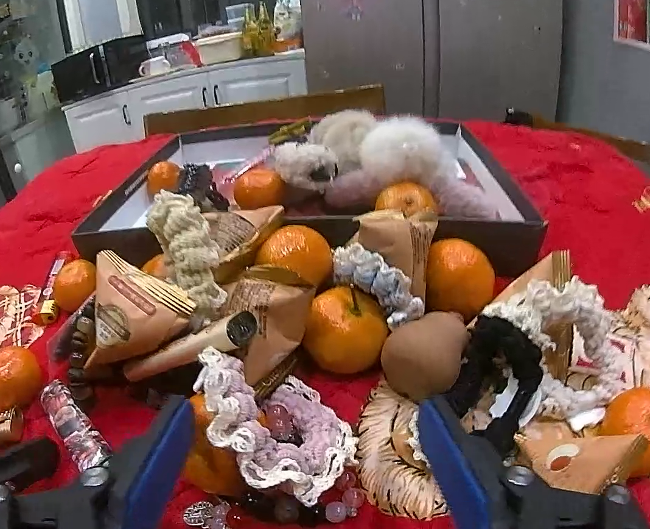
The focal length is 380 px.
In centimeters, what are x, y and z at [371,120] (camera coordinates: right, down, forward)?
(3.5, -10.7, 26.3)

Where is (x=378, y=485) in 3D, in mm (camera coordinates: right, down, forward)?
(21, 81, 121)

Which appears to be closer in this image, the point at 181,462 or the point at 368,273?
the point at 181,462

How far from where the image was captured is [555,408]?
129 millimetres

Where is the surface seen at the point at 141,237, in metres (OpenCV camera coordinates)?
(-0.115, -0.019, 0.216)

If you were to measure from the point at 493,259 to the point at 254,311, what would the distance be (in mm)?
145

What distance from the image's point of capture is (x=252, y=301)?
0.480 ft

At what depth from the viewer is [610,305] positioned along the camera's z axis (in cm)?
18.9

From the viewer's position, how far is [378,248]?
166 mm

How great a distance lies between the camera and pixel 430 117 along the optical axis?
1.182 metres

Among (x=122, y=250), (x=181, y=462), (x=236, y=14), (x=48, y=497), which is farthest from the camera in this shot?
(x=236, y=14)

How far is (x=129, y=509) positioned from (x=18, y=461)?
0.103 meters

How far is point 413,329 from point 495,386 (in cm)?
4.8

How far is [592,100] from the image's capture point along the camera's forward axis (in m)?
0.920

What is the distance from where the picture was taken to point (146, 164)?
32.6 cm

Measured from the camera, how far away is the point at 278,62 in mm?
1472

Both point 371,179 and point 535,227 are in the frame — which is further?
point 371,179

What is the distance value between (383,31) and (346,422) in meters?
1.209

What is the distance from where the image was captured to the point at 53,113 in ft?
5.337

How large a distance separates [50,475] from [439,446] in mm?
163

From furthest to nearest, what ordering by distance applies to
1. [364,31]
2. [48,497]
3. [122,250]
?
1. [364,31]
2. [122,250]
3. [48,497]

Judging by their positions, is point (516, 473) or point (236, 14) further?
point (236, 14)

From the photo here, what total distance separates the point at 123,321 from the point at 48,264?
0.673 feet
